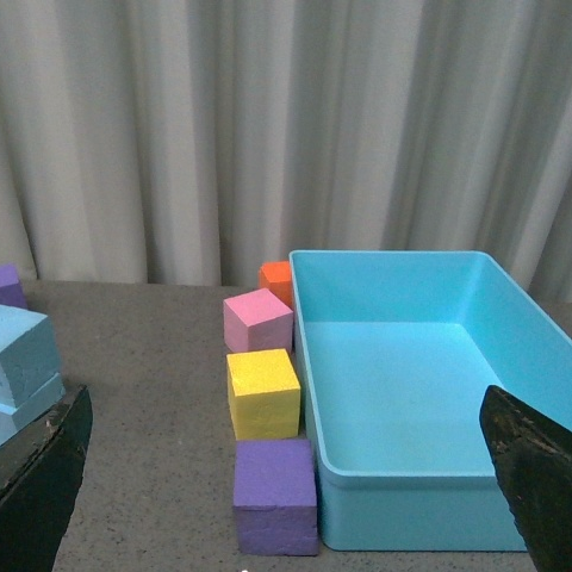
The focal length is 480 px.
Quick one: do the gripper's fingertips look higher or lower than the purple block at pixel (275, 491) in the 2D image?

higher

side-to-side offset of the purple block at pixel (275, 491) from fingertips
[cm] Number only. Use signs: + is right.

1.9

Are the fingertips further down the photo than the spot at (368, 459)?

no

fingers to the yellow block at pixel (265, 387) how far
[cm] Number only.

33.3

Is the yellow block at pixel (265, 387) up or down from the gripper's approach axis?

down

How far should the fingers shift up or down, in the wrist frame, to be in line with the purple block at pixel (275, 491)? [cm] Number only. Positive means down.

22.3

